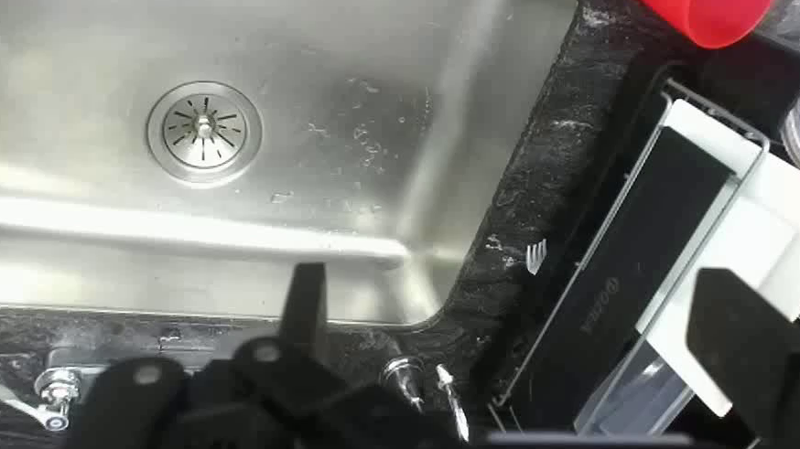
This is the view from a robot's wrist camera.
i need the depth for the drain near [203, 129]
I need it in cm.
70 cm.
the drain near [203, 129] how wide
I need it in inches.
5 in.
